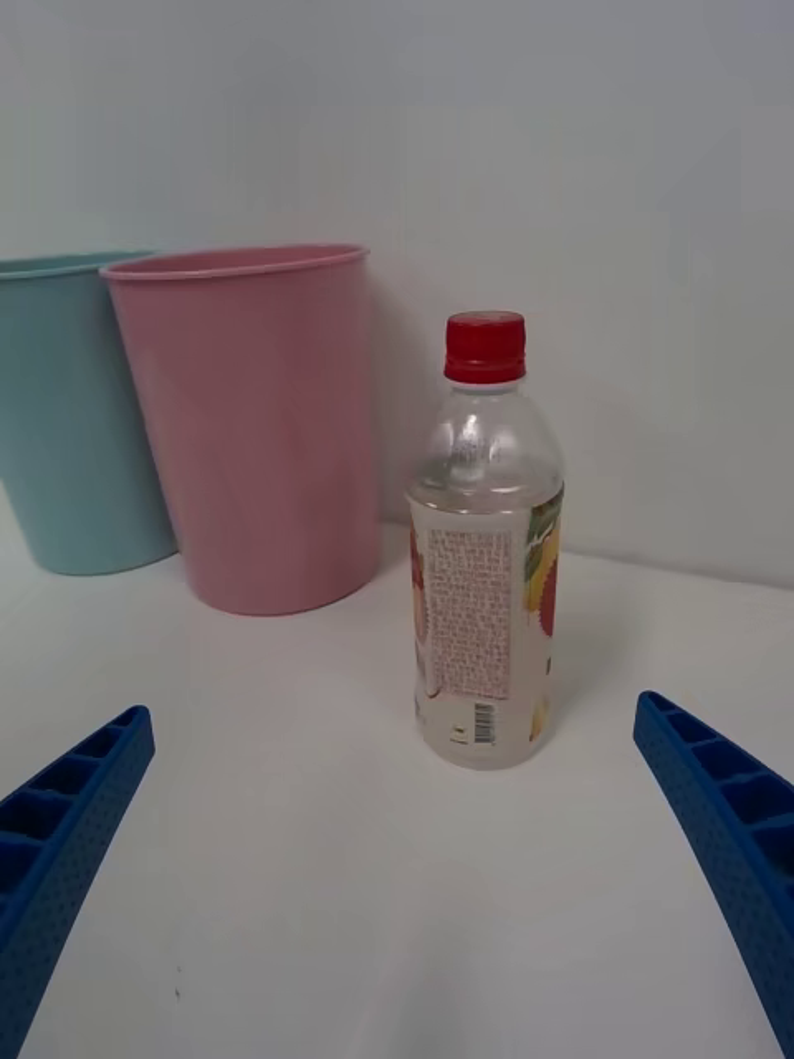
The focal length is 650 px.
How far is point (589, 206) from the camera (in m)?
0.390
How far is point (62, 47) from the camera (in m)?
0.491
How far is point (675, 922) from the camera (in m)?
0.243
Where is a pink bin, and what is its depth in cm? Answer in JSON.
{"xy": [257, 409], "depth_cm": 38.0}
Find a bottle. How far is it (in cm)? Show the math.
Pixel: (487, 502)
Opposite edges: (411, 535), (558, 544)
Size in the image = √((558 − 411)² + (544 − 535)²) = 147 px
Actual size ≈ 6.2 cm
Depth = focal length × actual size ÷ size in the image = 650 × 6.2 ÷ 147 = 27.4 cm
